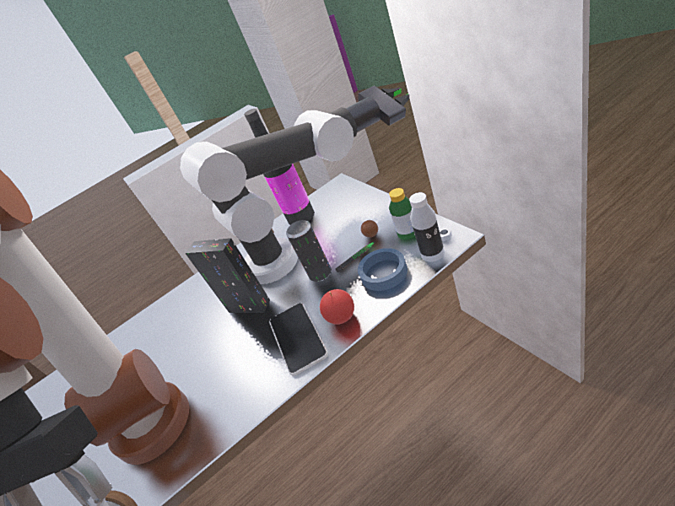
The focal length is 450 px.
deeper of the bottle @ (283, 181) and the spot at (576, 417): The spot at (576, 417).
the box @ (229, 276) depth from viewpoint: 882 mm.
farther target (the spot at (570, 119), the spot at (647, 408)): The spot at (647, 408).
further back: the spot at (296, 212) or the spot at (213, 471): The spot at (296, 212).
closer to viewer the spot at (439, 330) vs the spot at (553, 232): The spot at (553, 232).
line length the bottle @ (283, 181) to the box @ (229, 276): 295 mm.
